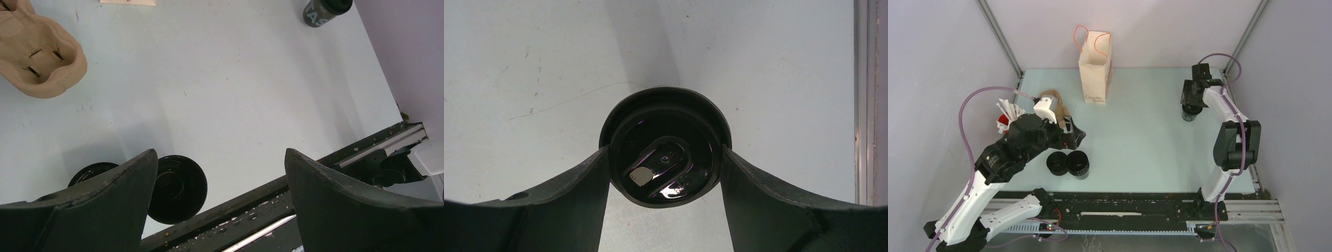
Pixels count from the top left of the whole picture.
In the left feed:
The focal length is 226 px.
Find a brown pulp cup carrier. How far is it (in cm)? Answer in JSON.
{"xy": [36, 64], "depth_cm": 36.0}
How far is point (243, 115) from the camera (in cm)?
50.7
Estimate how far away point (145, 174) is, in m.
0.125
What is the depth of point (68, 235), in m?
0.064
